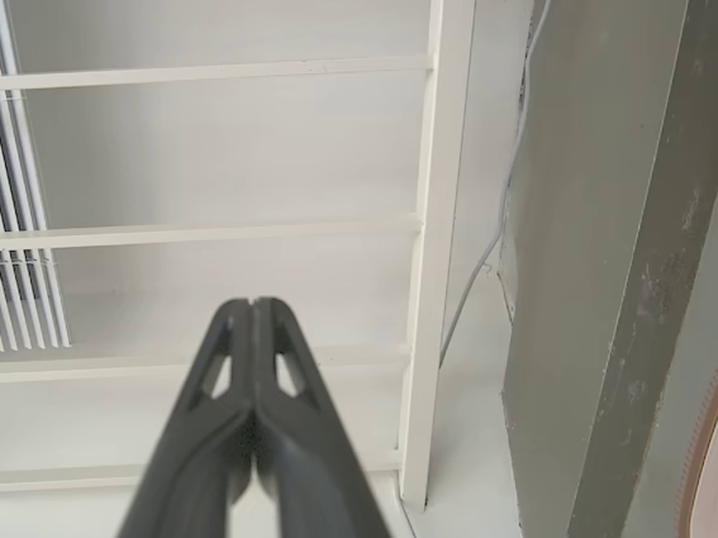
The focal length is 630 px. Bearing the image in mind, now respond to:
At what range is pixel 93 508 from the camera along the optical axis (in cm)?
93.7

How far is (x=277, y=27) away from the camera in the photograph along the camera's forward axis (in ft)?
3.024

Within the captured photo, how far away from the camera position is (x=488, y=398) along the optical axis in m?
1.084

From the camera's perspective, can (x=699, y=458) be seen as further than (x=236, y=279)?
No

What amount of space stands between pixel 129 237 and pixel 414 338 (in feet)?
1.320

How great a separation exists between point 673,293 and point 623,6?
310 mm

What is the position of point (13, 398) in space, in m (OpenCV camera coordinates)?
(-0.573, 0.219, 0.952)

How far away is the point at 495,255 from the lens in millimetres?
1136

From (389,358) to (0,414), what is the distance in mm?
643

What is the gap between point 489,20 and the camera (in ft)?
3.142

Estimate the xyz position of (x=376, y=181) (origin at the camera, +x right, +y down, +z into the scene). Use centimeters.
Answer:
(2.8, -14.4, 104.9)

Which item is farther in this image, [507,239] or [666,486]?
[507,239]

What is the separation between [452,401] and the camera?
1068mm

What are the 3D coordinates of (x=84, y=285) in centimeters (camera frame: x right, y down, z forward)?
(-46.7, 2.9, 100.0)

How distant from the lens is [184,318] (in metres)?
1.044

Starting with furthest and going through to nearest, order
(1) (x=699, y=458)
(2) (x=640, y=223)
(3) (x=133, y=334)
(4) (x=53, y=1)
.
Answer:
(3) (x=133, y=334) > (4) (x=53, y=1) > (2) (x=640, y=223) > (1) (x=699, y=458)

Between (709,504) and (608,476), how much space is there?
0.311 meters

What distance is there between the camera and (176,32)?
0.894 metres

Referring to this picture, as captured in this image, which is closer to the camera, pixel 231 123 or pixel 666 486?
pixel 666 486

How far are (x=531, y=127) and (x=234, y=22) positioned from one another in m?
0.454

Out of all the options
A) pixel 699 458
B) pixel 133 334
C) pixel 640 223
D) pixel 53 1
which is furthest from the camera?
pixel 133 334

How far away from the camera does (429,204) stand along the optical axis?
0.790 m

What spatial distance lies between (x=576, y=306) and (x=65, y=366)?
685 millimetres
